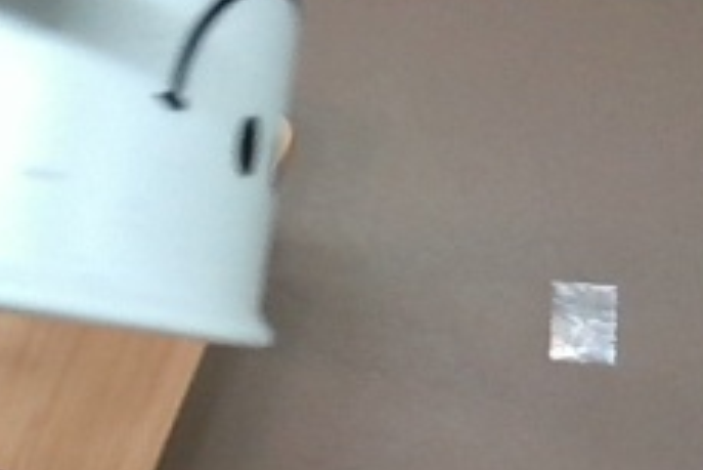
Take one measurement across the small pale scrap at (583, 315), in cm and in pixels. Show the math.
Actual size ≈ 2.9 cm
Opposite edges: (583, 284), (583, 364)
Size in pixels = 364 − 284 = 80 px
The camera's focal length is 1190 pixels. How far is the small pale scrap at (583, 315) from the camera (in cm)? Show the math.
Distance = focal length × actual size ÷ size in pixels = 1190 × 2.9 ÷ 80 = 43.1 cm
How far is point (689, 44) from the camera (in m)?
0.460
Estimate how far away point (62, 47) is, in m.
0.157
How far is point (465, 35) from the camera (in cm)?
45.9
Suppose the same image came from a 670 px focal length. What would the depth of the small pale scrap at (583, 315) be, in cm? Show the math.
Distance = focal length × actual size ÷ size in pixels = 670 × 2.9 ÷ 80 = 24.3 cm
